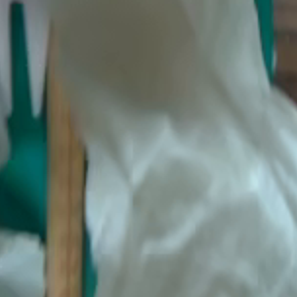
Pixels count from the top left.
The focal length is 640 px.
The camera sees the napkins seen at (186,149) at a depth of 0.111 m.
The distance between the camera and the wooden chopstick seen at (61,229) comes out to 0.140 m.
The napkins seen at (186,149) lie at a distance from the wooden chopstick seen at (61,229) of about 0.042 m.
